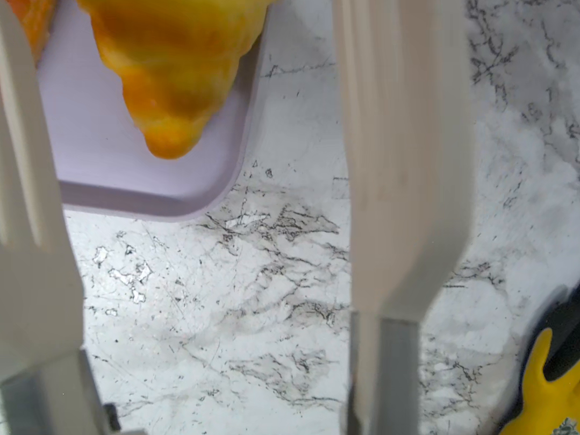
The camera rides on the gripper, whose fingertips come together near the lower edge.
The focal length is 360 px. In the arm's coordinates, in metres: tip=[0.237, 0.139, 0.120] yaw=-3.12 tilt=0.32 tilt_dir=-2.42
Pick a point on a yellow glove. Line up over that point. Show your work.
Yellow glove: pixel (548, 412)
Where the gripper would land: (193, 266)
Offset right in the picture ≈ 0.256 m
Offset up in the picture ≈ -0.119 m
Picture right, in the arm's axes = (cos(yaw), sin(yaw)) = (cos(-3.12), sin(-3.12)) = (-1.000, -0.022)
Picture up, in the arm's axes = (-sin(yaw), cos(yaw)) = (0.022, -1.000)
Move = offset right * picture right + offset up * picture up = 0.256 * (-1.000, -0.022) + (-0.119) * (0.022, -1.000) = (-0.259, 0.113) m
New position = tip + move = (0.237, 0.139) + (-0.259, 0.113) = (-0.022, 0.252) m
Length of the move = sqrt((-0.259)^2 + 0.113^2) = 0.283 m
Lined up before moving (within 0.02 m)? 0.283 >= 0.02, so no
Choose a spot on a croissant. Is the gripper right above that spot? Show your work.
Croissant: pixel (179, 22)
Where the gripper would land: (193, 266)
Offset right in the picture ≈ -0.008 m
Offset up in the picture ≈ 0.104 m
Picture right, in the arm's axes = (cos(yaw), sin(yaw)) = (cos(-3.12), sin(-3.12)) = (-1.000, -0.022)
Picture up, in the arm's axes = (-sin(yaw), cos(yaw)) = (0.022, -1.000)
Move = offset right * picture right + offset up * picture up = -0.008 * (-1.000, -0.022) + 0.104 * (0.022, -1.000) = (0.010, -0.104) m
New position = tip + move = (0.237, 0.139) + (0.010, -0.104) = (0.247, 0.035) m
Length of the move = sqrt(0.010^2 + (-0.104)^2) = 0.104 m
Lined up (within 0.02 m)? 0.104 >= 0.02, so no
